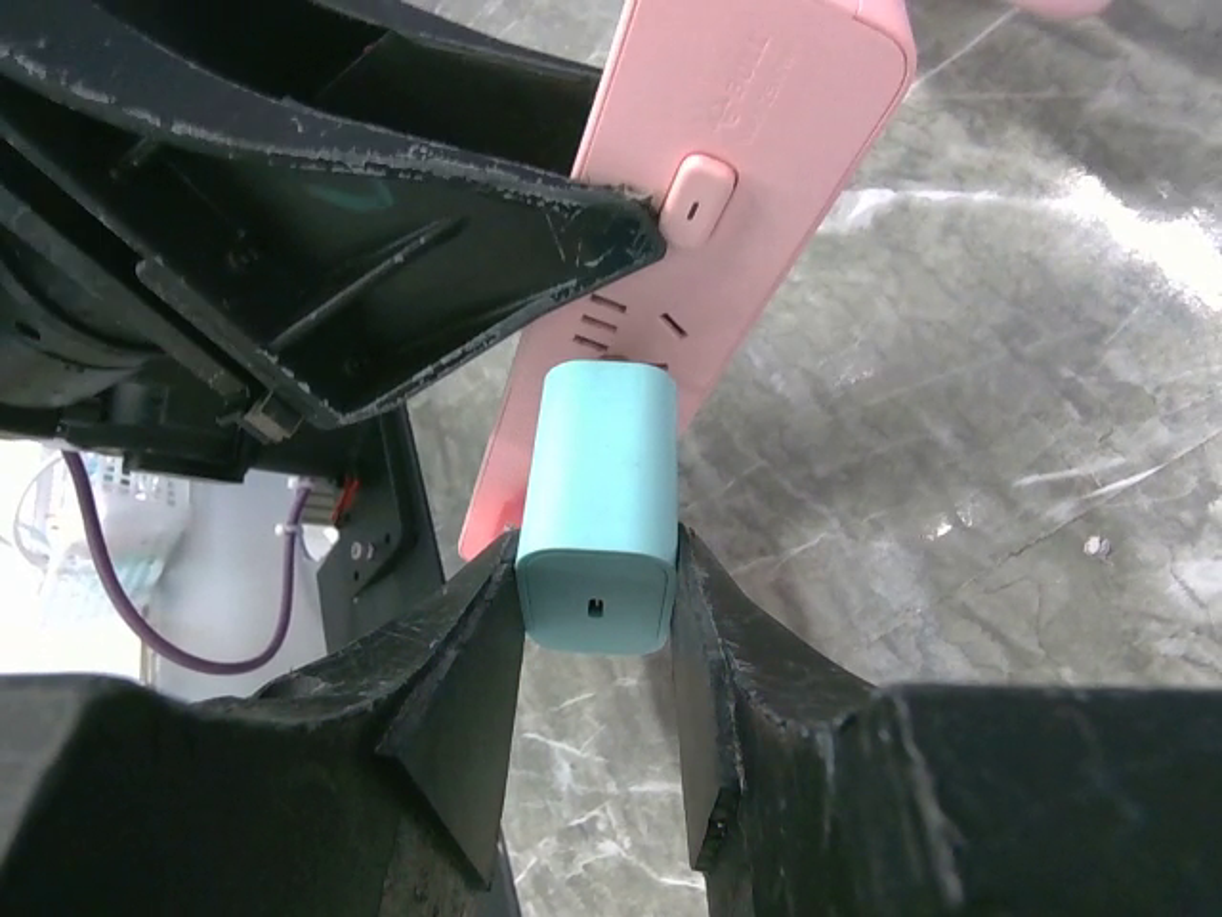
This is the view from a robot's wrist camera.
Q: I'd like to know the width of the teal plug at pixel column 600, row 520. [centimetres] Answer in a sentence.
A: The teal plug at pixel column 600, row 520 is roughly 2.6 cm across.
